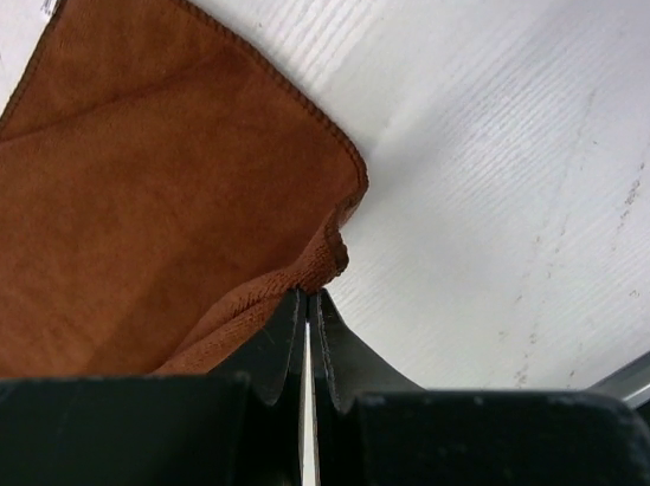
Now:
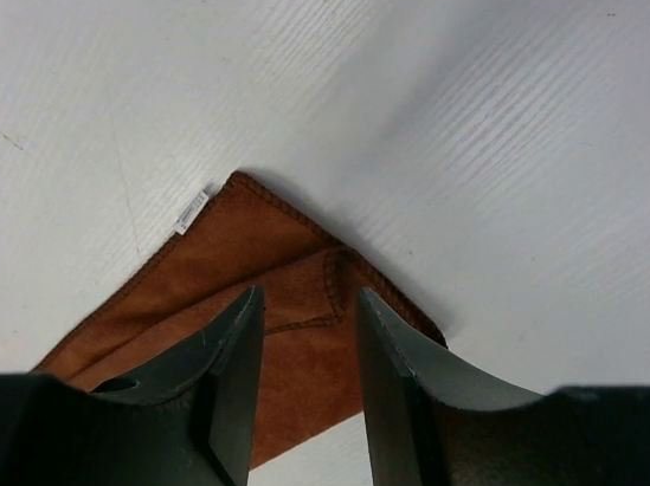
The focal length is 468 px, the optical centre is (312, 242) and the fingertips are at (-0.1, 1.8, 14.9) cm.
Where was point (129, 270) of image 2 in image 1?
[2, 82]
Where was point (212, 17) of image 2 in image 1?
out of view
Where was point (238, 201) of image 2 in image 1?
out of view
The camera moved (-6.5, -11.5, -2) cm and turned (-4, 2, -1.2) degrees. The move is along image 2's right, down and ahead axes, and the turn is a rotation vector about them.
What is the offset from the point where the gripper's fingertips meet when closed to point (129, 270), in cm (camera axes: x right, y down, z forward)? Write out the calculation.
In image 1: (2, 82)
Lens distortion: small
With the camera's turn undone = (2, 82) rotated by (4, -2, 1.2) degrees = (-27, 33)
Disparity in y = 33 - 270 = -237 px
Pixels from centre = 33 - 242 = -209 px
Depth = (focal length * move down - pixels from centre * move ahead) / disparity = (468 * (-11.5) - (-209) * (-2)) / (-237) = (-5382 - 418) / (-237) = -5800 / (-237) = 24.5 cm
Right of the camera = (x - centre x) * depth / focal length = (129 - 312) * 24.5 / 468 = -9.6 cm
Down from the camera = (y - centre y) * depth / focal length = (270 - 242) * 24.5 / 468 = 1.5 cm
Offset = (right, down, depth) - fingertips = (-9.6, 1.5, 24.5) - (-0.1, 1.8, 14.9) = (-9.5, -0.3, 9.6) cm
Between the fingers? no
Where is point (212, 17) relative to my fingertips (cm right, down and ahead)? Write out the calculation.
In image 1: out of view, so can't triangulate
Estimated depth ~ 18.0 cm
Right of the camera ~ -3.9 cm
Down from the camera ~ -8.8 cm
Offset = (right, down, depth) - fingertips = (-3.9, -8.8, 18.0) - (-0.1, 1.8, 14.9) = (-3.8, -10.6, 3.1) cm
Between the fingers? no
